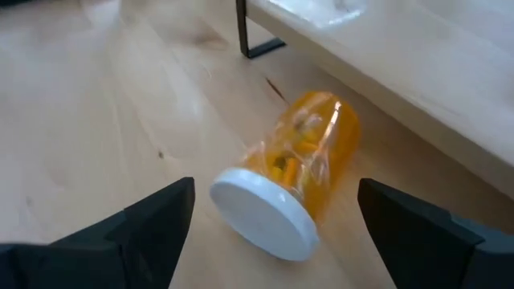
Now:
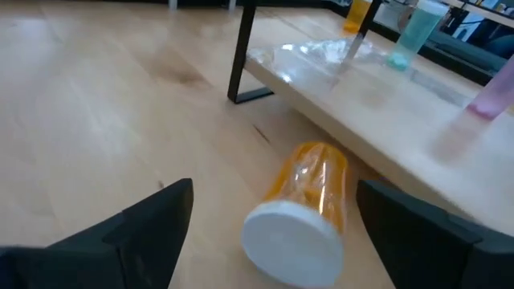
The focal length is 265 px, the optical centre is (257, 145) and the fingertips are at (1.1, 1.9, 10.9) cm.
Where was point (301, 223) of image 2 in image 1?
[262, 202]
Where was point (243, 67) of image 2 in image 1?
[246, 15]
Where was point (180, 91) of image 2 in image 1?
[194, 54]
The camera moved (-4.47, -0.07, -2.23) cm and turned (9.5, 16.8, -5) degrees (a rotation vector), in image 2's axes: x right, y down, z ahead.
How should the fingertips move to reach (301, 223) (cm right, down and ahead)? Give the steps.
Match in image 1: (262, 202)
Lens distortion: small
With the camera's turn undone = (262, 202) rotated by (-9.5, -16.8, 5) degrees = (173, 251)
Disparity in x = 173 - 301 = -128 px
Pixels from centre = 173 - 257 = -84 px
Depth = (focal length × move right - pixels from centre × move ahead) / disparity = (265 × (-4.47) - (-84) × (-2.23)) / (-128) = (-1184.55 - 187.32) / (-128) = -1371.87 / (-128) = 10.7 cm
Right of the camera = (x - centre x) × depth / focal length = (301 - 257) × 10.7 / 265 = 1.8 cm
Down from the camera = (y - centre y) × depth / focal length = (223 - 145) × 10.7 / 265 = 3.1 cm
Offset = (right, down, depth) - fingertips = (1.8, 3.1, 10.7) - (1.1, 1.9, 10.9) = (0.7, 1.2, -0.2) cm
Is that point where the fingertips would close? maybe
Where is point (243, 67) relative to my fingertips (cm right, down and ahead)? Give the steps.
Match in image 1: (246, 15)
Lens distortion: small
With the camera's turn undone = (246, 15) rotated by (-9.5, -16.8, 5) degrees = (178, 57)
Disparity in x = 178 - 243 = -65 px
Pixels from centre = 178 - 257 = -79 px
Depth = (focal length × move right - pixels from centre × move ahead) / disparity = (265 × (-4.47) - (-79) × (-2.23)) / (-65) = (-1184.55 - 176.17) / (-65) = -1360.72 / (-65) = 20.9 cm
Right of the camera = (x - centre x) × depth / focal length = (243 - 257) × 20.9 / 265 = -1.1 cm
Down from the camera = (y - centre y) × depth / focal length = (67 - 145) × 20.9 / 265 = -6.2 cm
Offset = (right, down, depth) - fingertips = (-1.1, -6.2, 20.9) - (1.1, 1.9, 10.9) = (-2.2, -8.1, 10.0) cm
Is that point where the fingertips would close? no
